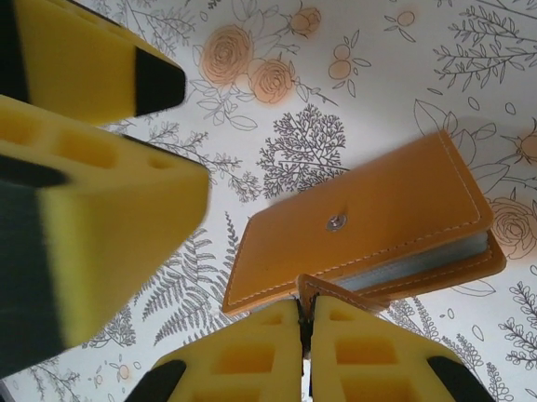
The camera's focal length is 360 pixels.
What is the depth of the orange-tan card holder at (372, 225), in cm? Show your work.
Actual span ≈ 10.3 cm
Edges: (230, 275), (484, 197)
Apparent span = √((484 - 230)² + (275 - 197)²) = 266 px
Depth = focal length · actual span / apparent span = 360 · 10.3 / 266 = 13.9 cm
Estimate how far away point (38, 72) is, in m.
0.13
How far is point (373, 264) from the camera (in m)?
0.12
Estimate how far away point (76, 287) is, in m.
0.06
